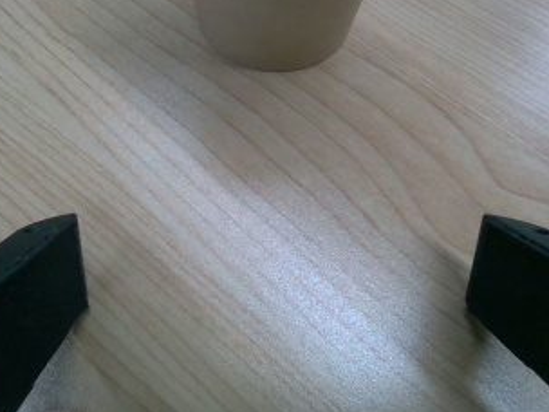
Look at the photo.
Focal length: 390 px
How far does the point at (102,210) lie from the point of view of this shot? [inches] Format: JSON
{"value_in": 4.1}
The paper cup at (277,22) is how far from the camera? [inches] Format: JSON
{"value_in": 4.3}
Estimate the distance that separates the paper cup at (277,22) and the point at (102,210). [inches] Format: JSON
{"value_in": 2.8}
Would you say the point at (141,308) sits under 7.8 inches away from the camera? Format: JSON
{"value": true}
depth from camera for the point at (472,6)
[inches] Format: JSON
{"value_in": 5.7}
